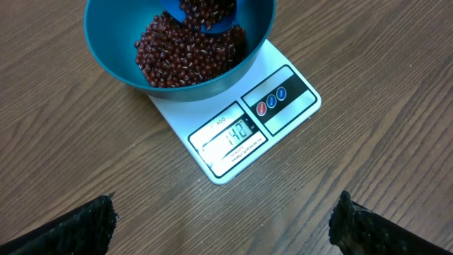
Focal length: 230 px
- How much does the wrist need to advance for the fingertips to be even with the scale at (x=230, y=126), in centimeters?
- 15.3 cm.
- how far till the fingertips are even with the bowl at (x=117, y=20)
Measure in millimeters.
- 186 mm.
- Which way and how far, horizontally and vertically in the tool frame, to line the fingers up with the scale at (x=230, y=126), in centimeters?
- Right by 0.4 cm; down by 3.5 cm.
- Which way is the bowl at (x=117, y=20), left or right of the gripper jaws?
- Left.
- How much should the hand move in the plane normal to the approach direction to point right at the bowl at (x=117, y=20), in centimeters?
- Left by 11.2 cm; up by 6.9 cm.
